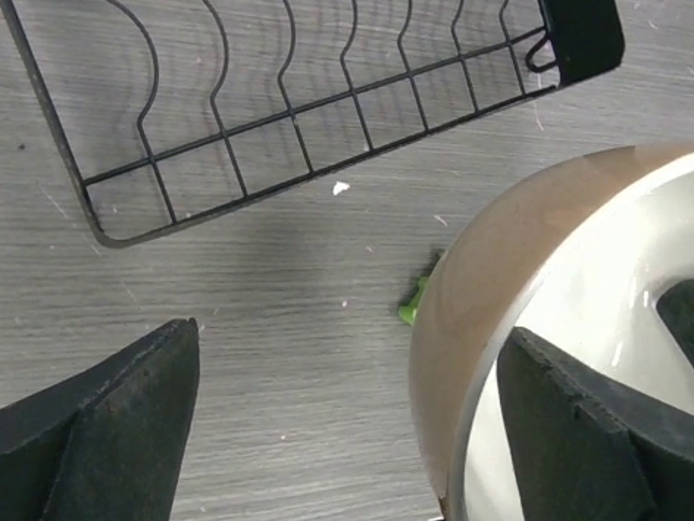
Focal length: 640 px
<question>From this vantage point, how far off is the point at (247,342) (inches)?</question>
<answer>13.0 in</answer>
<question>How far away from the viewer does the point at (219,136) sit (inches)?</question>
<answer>11.8 in</answer>
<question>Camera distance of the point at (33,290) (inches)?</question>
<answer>11.5 in</answer>
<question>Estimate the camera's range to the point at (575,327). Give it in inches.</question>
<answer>7.3 in</answer>
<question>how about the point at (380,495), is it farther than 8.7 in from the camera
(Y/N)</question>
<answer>Y</answer>
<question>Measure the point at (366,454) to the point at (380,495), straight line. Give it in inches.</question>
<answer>1.0 in</answer>
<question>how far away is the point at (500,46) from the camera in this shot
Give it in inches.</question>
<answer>14.2 in</answer>
